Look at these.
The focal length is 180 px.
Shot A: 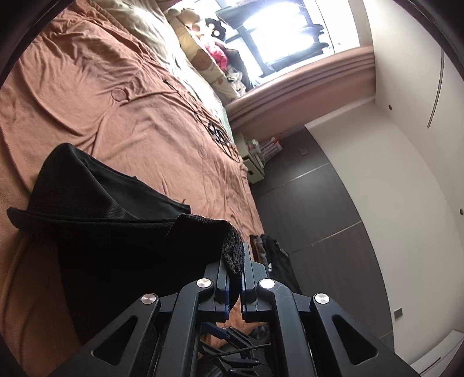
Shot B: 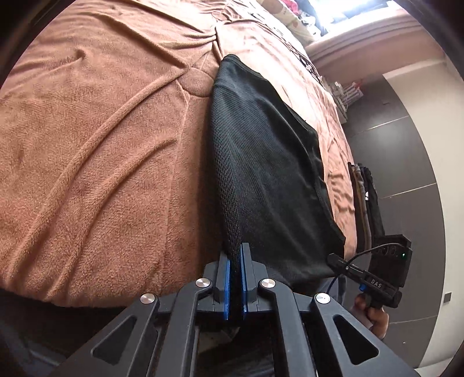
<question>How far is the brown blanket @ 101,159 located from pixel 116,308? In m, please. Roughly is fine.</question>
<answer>Approx. 0.1m</answer>
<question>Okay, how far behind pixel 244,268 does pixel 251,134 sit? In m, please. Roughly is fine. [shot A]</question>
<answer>Approx. 1.6m</answer>
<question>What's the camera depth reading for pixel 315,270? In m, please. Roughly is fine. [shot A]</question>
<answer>Approx. 1.3m</answer>
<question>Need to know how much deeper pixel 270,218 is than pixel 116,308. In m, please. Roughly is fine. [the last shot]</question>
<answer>Approx. 0.1m</answer>
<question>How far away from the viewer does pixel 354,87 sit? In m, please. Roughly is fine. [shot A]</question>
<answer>Approx. 1.3m</answer>
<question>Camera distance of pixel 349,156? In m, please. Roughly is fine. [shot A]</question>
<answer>Approx. 1.5m</answer>
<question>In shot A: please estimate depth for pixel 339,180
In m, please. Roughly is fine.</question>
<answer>Approx. 1.5m</answer>
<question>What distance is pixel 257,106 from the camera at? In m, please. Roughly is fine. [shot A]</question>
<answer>Approx. 1.4m</answer>
